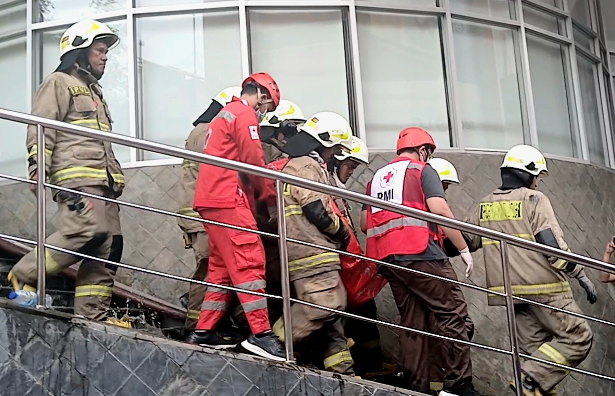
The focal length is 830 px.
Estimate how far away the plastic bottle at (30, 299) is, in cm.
410.5
